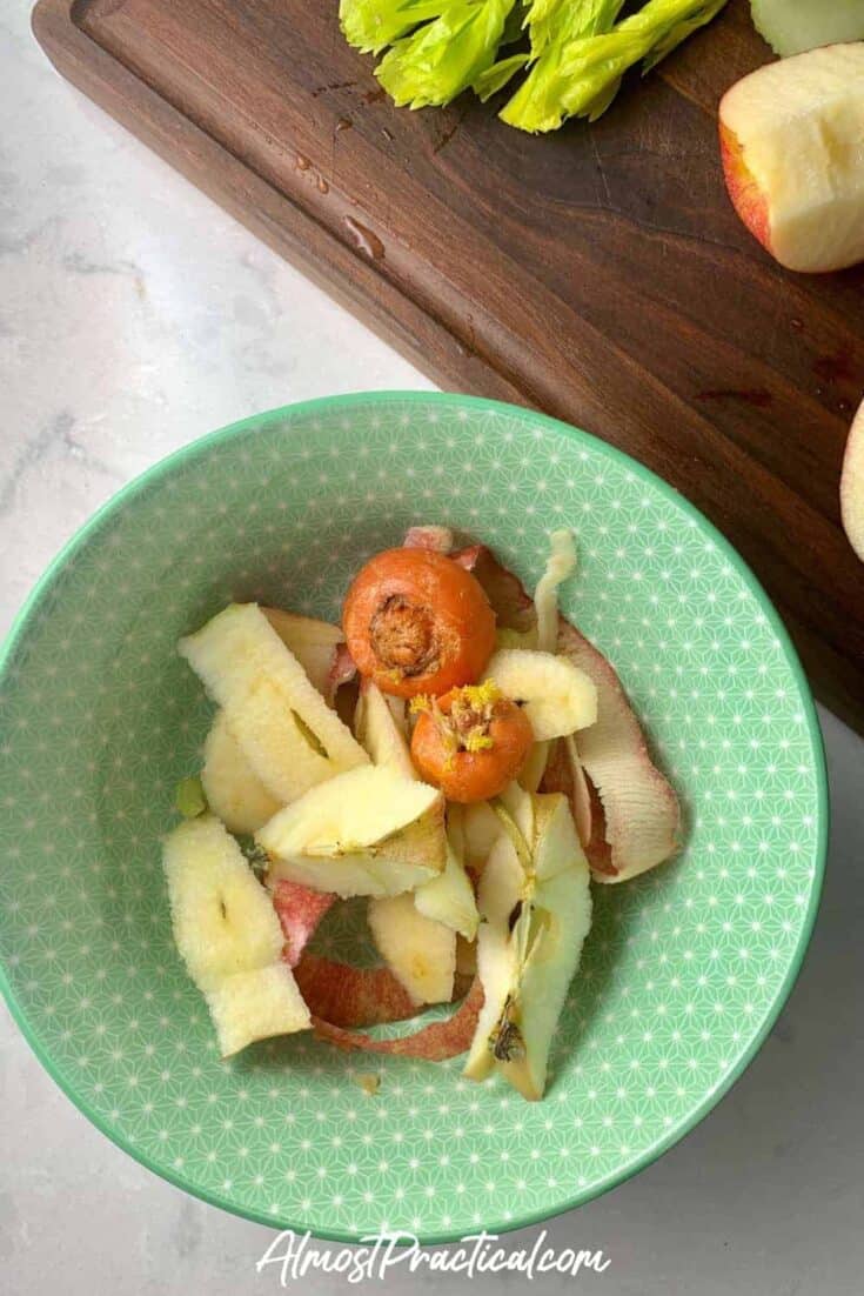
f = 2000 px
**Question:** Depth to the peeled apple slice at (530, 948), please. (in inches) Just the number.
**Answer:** 17

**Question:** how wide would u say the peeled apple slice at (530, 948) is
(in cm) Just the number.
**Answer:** 2

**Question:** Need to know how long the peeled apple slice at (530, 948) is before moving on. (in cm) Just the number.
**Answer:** 6

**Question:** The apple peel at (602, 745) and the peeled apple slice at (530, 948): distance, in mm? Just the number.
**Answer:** 47

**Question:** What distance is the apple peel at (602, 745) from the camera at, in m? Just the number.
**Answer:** 0.44

